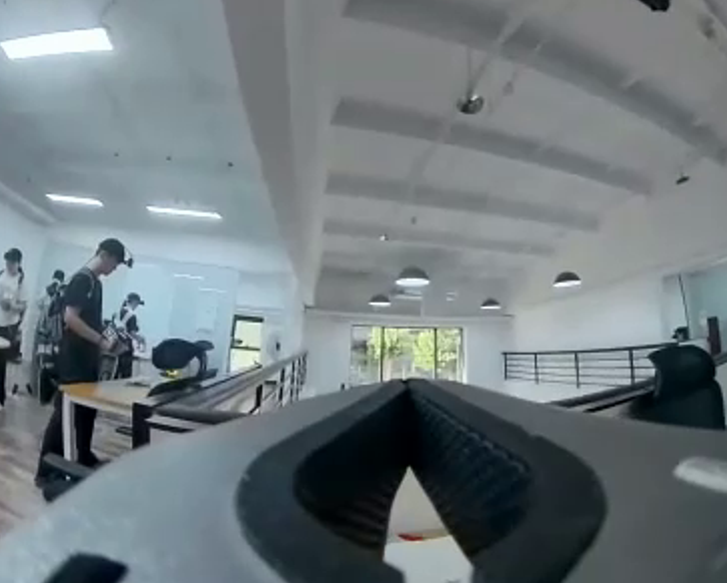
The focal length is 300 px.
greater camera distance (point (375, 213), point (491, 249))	Point (491, 249).
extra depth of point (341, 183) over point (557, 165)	0.99 metres.
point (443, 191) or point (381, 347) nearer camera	Point (443, 191).
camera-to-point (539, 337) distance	6.37 metres.
